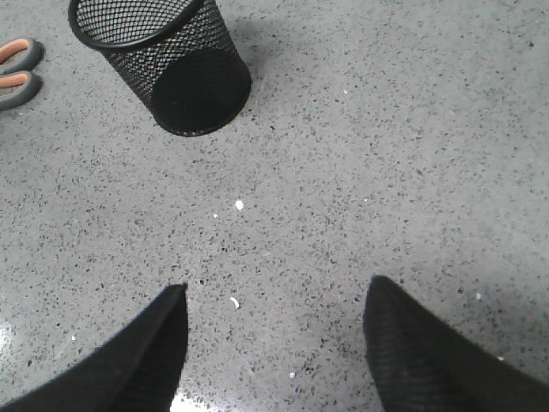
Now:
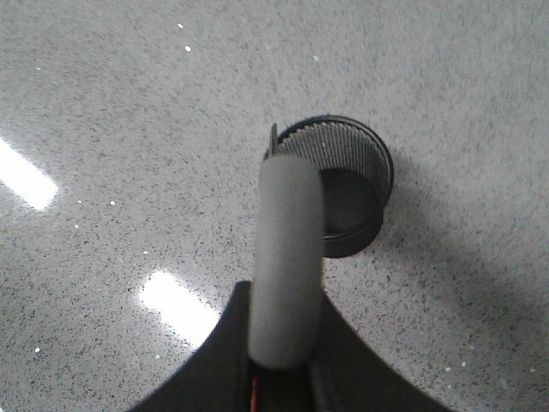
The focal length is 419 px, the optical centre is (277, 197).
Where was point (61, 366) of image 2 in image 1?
out of view
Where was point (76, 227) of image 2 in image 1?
out of view
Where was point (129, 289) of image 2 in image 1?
out of view
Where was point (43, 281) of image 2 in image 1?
out of view
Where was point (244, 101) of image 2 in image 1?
hidden
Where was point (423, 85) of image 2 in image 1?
out of view
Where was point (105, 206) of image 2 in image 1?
out of view
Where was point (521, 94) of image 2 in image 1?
out of view
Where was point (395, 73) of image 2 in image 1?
out of view
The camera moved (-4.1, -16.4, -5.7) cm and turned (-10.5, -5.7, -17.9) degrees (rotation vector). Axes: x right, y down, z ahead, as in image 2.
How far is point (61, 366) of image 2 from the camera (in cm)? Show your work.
In image 1: out of view, so can't triangulate
Estimated depth ≈ 37.3 cm
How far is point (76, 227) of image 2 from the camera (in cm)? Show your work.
In image 1: out of view, so can't triangulate
Estimated depth ≈ 41.4 cm
